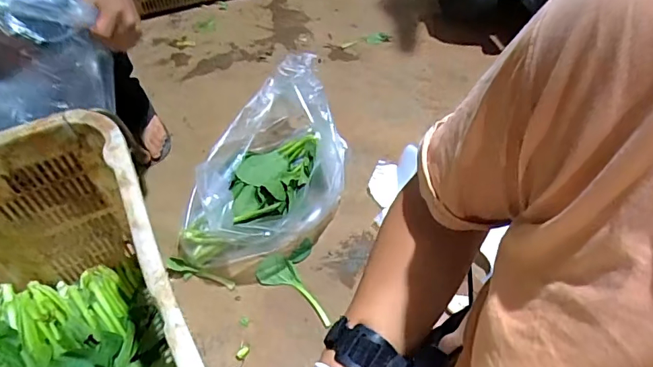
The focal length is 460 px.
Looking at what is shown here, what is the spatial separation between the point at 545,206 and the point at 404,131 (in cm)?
92.4

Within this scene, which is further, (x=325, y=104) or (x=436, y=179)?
(x=325, y=104)

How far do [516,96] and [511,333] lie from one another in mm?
127

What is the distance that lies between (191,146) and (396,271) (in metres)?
0.787

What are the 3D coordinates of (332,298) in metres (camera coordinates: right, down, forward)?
(0.011, 0.211, 0.852)

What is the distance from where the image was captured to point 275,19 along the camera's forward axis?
1.381 meters

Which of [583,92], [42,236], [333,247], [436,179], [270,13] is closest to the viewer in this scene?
[583,92]

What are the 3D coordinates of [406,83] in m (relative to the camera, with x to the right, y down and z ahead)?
(0.217, -0.270, 1.253)

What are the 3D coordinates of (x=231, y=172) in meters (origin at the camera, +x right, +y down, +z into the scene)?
(-0.196, -0.023, 0.956)

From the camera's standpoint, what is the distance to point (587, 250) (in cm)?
21.5

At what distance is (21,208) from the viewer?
0.684m

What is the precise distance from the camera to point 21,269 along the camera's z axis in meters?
0.763

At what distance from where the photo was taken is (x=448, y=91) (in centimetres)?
124.2

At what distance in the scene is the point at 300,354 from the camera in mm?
790

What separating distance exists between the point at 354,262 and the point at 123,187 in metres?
0.486

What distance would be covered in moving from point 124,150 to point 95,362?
0.308m

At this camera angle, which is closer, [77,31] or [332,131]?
[77,31]

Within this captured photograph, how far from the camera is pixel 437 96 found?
1236 millimetres

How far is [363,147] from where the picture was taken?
1.071 meters

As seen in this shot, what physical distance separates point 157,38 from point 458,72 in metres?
0.820

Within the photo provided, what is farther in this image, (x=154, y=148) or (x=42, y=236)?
(x=154, y=148)

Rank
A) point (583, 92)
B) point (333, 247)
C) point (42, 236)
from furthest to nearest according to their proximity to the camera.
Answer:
point (333, 247) → point (42, 236) → point (583, 92)

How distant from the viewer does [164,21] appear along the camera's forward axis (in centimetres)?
130.7
